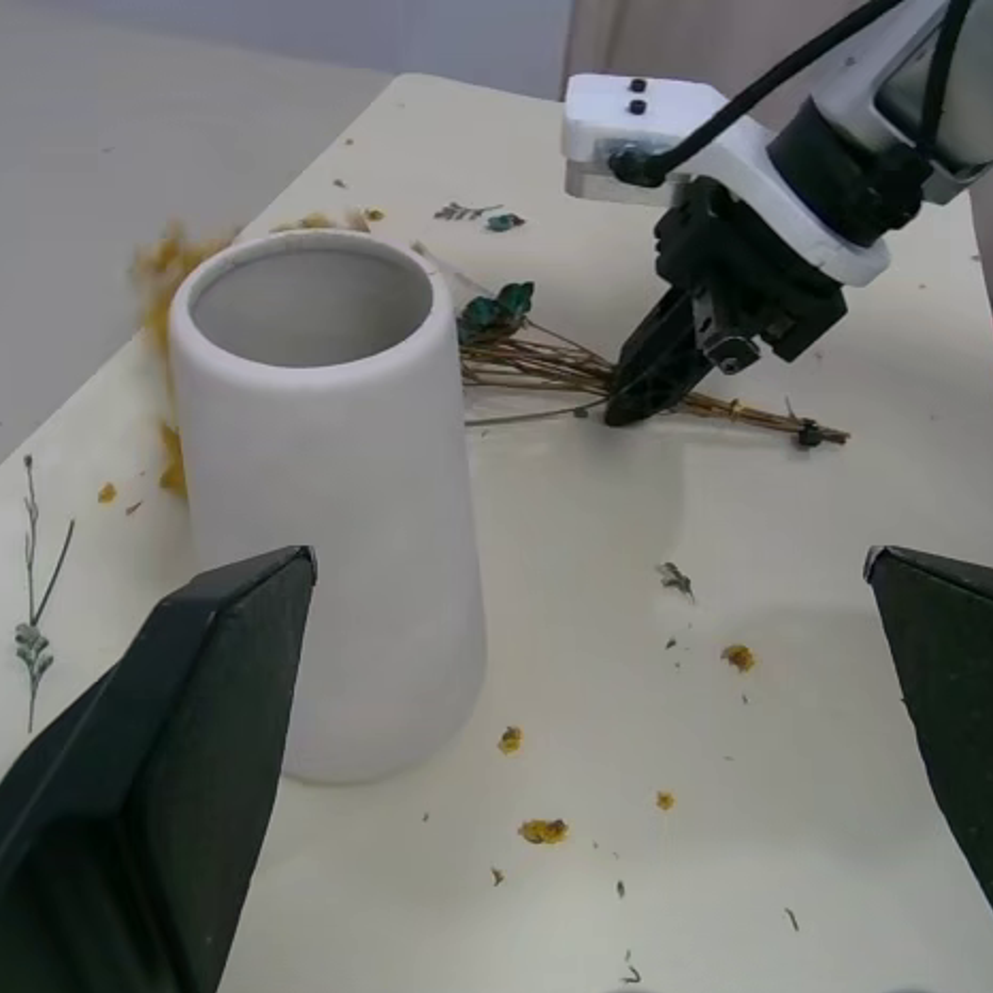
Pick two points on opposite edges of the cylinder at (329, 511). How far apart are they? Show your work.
Physical span: about 14.4 cm
Opposite edges: (302, 230), (356, 781)
Span in the image = sqrt((356 - 302)^2 + (781 - 230)^2) = 554 px
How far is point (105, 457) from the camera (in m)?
0.32
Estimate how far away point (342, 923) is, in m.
0.21
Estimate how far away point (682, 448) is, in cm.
34.7
